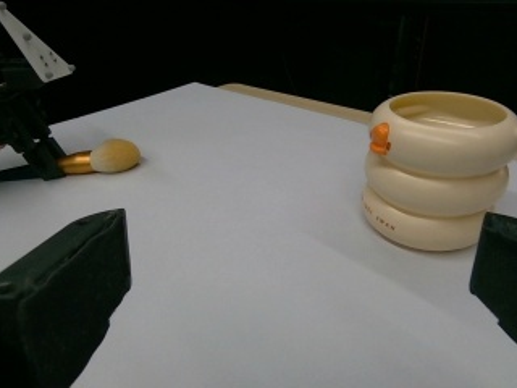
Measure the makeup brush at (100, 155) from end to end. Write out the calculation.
Physical size: about 9.1 cm
Endpoints: (60, 158), (139, 154)
Size in pixels = sqrt((139 - 60)^2 + (158 - 154)^2) = 79 px
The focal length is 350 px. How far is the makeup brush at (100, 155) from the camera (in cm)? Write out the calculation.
Depth = focal length * physical size / size in pixels = 350 * 9.1 / 79 = 40.3 cm
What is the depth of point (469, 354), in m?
0.195
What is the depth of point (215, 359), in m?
0.205
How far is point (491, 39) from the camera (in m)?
1.434
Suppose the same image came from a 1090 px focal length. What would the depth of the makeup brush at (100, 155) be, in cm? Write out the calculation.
Depth = focal length * physical size / size in pixels = 1090 * 9.1 / 79 = 125.6 cm
